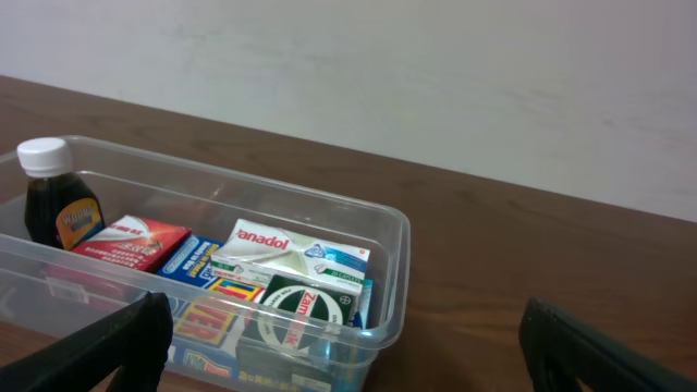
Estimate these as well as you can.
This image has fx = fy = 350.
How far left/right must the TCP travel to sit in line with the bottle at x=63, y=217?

8.7 inches left.

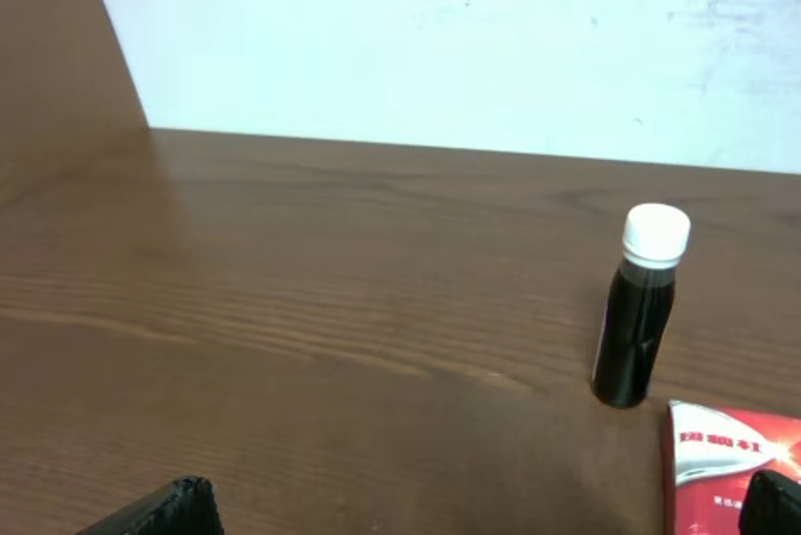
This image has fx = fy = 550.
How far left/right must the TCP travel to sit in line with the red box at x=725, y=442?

4.7 inches right.

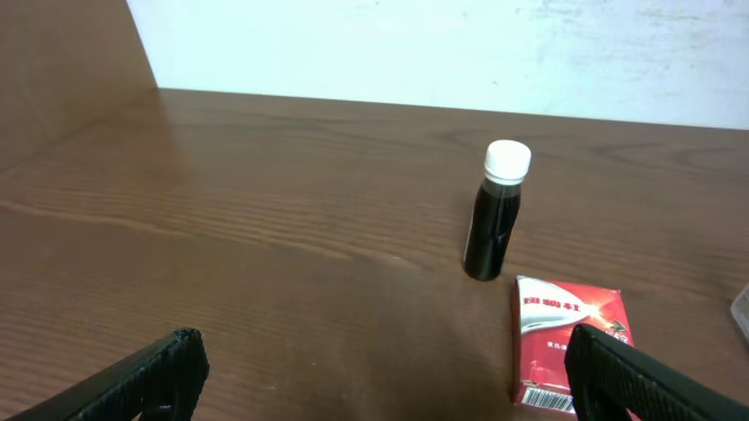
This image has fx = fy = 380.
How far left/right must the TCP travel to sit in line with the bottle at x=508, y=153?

3.4 inches right.

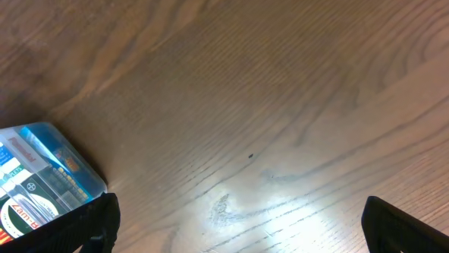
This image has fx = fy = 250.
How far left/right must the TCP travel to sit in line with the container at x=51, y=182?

7.4 inches left.

